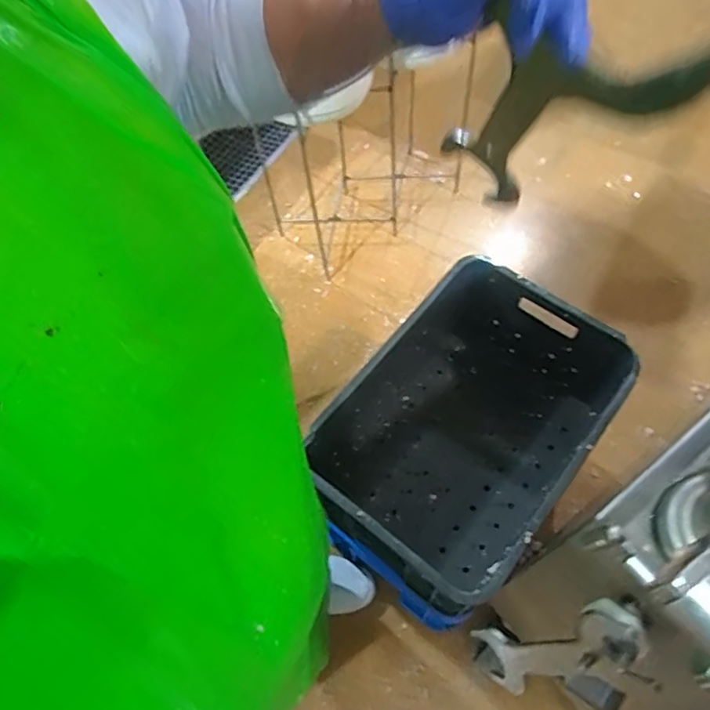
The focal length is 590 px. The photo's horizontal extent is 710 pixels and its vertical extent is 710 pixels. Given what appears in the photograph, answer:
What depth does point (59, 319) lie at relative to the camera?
0.190 meters

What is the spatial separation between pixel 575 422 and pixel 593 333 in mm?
233

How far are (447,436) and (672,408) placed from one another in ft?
2.066

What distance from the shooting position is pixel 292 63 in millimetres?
388

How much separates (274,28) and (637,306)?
1.514 metres

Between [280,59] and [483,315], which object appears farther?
[483,315]

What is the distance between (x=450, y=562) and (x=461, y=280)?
1.730 feet

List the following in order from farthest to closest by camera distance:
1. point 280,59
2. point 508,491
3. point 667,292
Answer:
1. point 667,292
2. point 508,491
3. point 280,59

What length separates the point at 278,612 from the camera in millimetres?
329

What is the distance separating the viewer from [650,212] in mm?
1712

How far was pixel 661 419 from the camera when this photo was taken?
55.41 inches

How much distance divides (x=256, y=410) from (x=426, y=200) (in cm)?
157.2

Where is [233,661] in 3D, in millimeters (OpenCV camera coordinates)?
(-60, 150, 290)

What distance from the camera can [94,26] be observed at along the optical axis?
0.623ft

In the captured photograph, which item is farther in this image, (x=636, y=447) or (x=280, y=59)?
(x=636, y=447)

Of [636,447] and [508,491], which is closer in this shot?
[508,491]

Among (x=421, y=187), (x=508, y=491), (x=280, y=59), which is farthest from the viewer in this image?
(x=421, y=187)

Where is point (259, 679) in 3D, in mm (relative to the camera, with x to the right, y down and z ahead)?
(-52, 175, 319)

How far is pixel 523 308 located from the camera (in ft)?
3.534

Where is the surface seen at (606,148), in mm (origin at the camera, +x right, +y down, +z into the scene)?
(774, -636, 1819)

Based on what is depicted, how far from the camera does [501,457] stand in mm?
1145

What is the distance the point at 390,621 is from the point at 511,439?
0.460 meters

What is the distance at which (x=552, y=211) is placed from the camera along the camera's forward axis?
1768 mm
